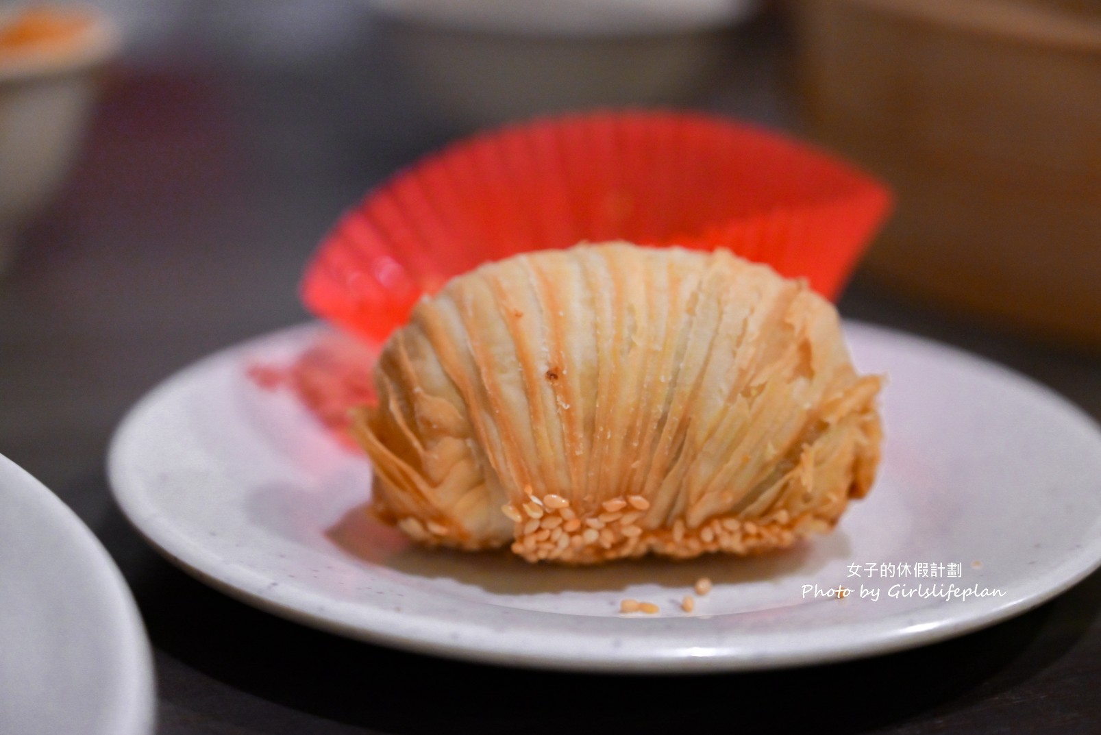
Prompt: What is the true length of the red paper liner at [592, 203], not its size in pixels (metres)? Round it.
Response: 0.10 metres.

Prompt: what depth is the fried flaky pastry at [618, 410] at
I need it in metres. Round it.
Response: 0.20 metres.

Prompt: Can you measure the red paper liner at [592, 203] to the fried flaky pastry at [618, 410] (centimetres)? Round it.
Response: 9 centimetres.

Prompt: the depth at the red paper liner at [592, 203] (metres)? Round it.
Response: 0.28 metres.

